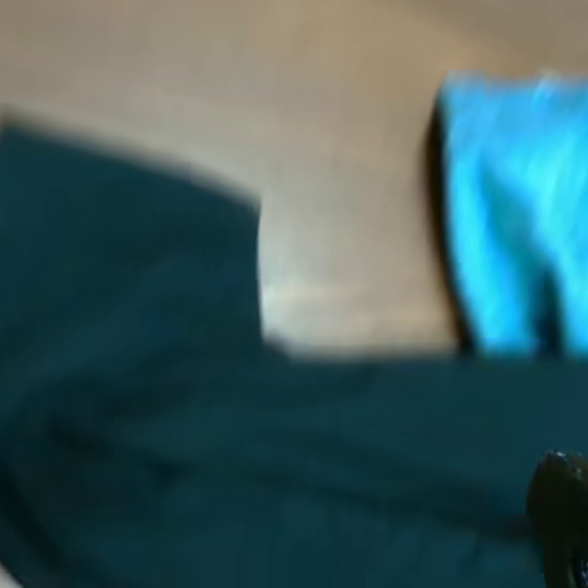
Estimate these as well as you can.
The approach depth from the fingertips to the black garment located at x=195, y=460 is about 17.4cm.
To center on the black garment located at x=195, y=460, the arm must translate left.
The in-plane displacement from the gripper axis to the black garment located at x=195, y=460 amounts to 3.1cm to the left and 17.0cm down.
